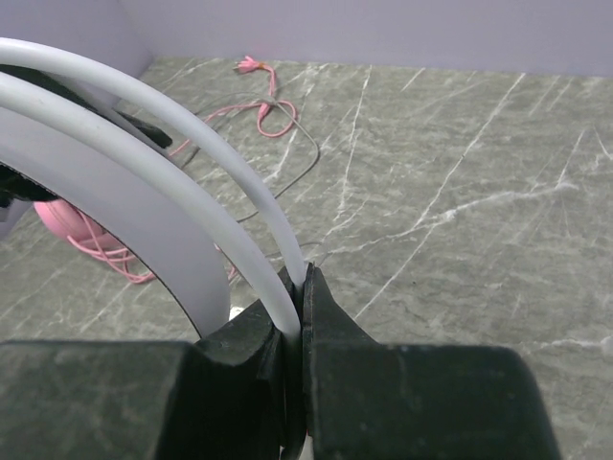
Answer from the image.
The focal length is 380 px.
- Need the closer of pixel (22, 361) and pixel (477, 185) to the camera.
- Pixel (22, 361).
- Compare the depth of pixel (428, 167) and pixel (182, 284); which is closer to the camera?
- Pixel (182, 284).
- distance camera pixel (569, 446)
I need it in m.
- Approx. 0.326 meters.
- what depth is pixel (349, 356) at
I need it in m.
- Approx. 0.033 meters.
